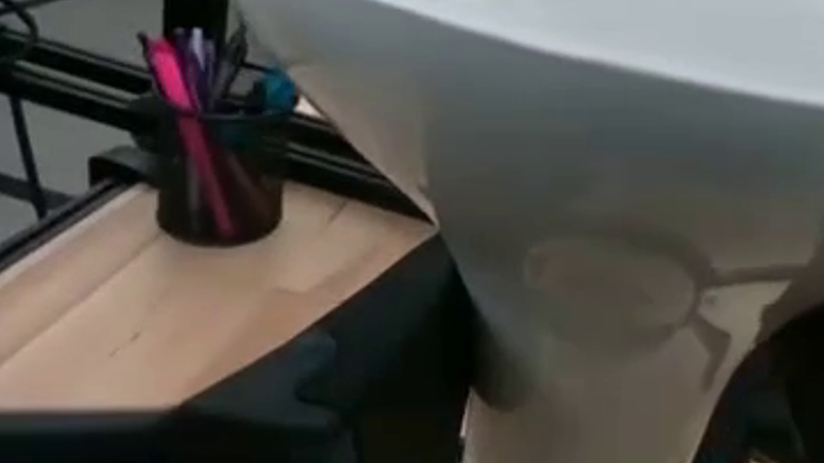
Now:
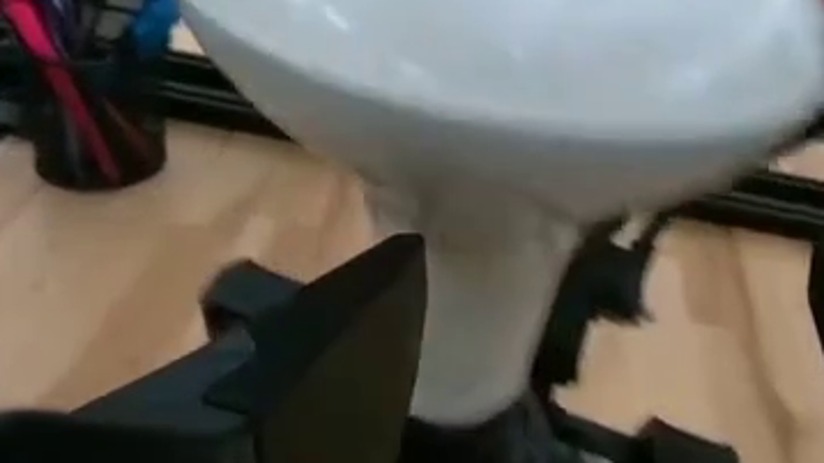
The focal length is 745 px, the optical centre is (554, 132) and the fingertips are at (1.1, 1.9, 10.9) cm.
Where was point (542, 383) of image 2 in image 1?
out of view
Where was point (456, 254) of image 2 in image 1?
[575, 347]
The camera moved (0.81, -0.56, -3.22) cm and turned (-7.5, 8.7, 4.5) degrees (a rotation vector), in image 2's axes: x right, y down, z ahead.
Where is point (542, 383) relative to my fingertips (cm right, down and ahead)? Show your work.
In image 1: out of view, so can't triangulate
Estimated depth ≈ 24.3 cm
Right of the camera = (x − centre x) × depth / focal length = (542 − 554) × 24.3 / 745 = -0.4 cm
Down from the camera = (y − centre y) × depth / focal length = (383 − 132) × 24.3 / 745 = 8.2 cm
From the fingertips = (right, down, depth) − fingertips = (-0.4, 8.2, 24.3) − (1.1, 1.9, 10.9) = (-1.5, 6.3, 13.4) cm
Between the fingers? no
